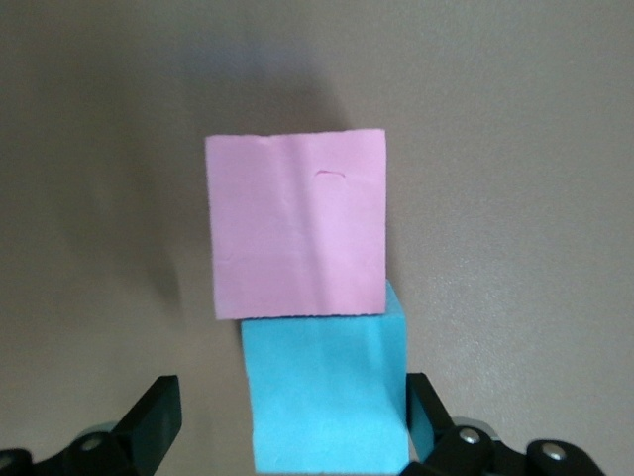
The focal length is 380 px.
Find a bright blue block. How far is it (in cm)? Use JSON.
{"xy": [327, 376], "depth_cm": 13.8}
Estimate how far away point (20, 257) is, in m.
0.202
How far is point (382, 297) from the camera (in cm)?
13.2
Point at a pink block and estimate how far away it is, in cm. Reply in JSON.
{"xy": [298, 198], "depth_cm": 12.8}
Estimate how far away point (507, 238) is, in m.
0.183
